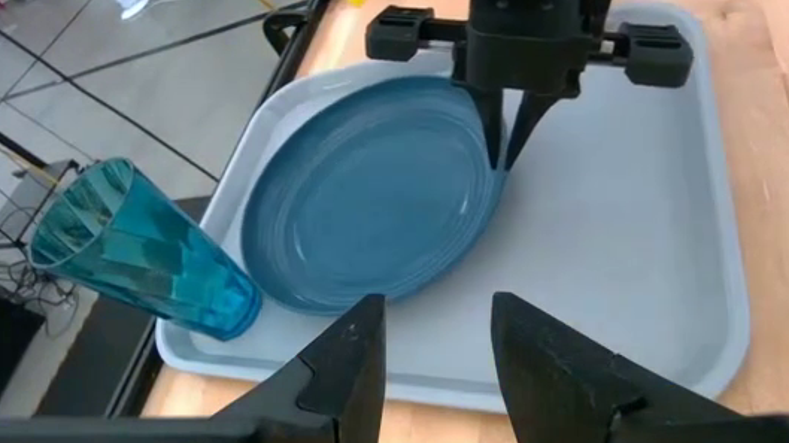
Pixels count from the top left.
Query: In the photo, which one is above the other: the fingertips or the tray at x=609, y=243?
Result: the tray at x=609, y=243
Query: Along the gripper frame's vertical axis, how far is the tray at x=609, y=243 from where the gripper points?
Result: 62 millimetres down
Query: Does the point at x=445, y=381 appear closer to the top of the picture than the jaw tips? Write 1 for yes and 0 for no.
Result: 0
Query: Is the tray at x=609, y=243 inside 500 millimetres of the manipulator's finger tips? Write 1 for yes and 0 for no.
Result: 1
